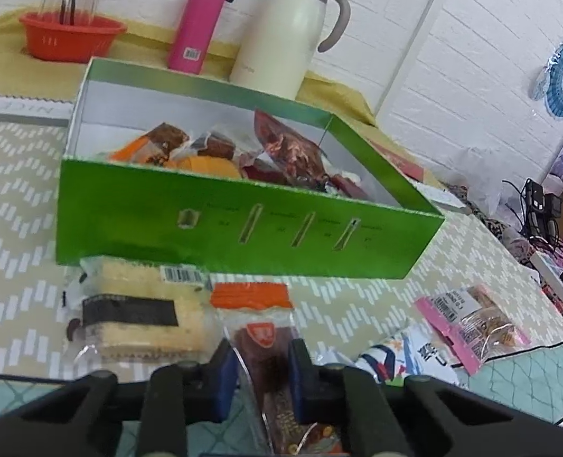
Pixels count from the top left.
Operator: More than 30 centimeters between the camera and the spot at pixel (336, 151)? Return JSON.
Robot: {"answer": true}
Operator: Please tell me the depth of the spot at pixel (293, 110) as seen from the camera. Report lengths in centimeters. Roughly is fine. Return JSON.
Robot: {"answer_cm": 42}
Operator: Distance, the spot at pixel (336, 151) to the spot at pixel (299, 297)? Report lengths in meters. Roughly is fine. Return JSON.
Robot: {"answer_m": 0.22}
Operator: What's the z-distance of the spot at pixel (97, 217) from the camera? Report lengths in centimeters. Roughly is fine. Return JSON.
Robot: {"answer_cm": 19}
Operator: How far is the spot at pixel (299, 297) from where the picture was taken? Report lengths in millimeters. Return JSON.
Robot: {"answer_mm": 260}
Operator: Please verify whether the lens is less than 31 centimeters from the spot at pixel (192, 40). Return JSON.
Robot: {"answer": false}
